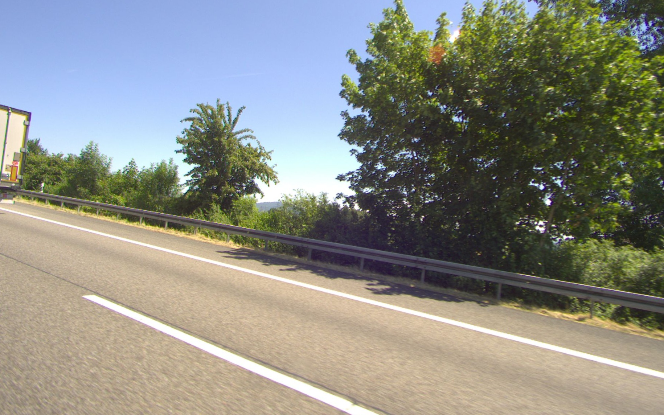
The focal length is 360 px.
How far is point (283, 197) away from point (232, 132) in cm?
563

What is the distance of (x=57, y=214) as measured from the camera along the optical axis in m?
18.4

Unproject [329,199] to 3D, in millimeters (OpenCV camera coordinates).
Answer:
(-116, -334, 16320)

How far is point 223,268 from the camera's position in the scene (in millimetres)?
8653

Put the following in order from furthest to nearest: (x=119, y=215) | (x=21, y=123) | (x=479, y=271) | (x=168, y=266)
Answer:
(x=119, y=215) > (x=21, y=123) > (x=479, y=271) > (x=168, y=266)

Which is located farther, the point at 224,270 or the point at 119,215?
the point at 119,215

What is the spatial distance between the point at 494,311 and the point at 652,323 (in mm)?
4795

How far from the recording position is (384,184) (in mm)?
13362

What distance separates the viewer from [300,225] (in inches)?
667

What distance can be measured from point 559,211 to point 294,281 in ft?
28.2

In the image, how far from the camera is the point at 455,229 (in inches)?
495

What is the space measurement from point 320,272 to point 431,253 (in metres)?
4.15

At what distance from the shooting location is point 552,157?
9.93 meters

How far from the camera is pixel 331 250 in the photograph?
1150cm

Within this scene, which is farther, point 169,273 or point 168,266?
point 168,266

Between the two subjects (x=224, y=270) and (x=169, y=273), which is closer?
(x=169, y=273)

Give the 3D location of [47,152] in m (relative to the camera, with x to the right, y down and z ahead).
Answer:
(-27.52, -5.08, 34.94)

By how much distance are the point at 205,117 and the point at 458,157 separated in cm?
1370

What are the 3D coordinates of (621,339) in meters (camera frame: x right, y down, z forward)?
(5.36, 2.36, 6.55)

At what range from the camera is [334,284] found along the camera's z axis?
844 cm

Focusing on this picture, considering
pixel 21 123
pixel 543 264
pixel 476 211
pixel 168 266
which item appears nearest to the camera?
pixel 168 266

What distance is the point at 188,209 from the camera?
849 inches

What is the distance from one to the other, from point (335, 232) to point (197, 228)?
5960 millimetres
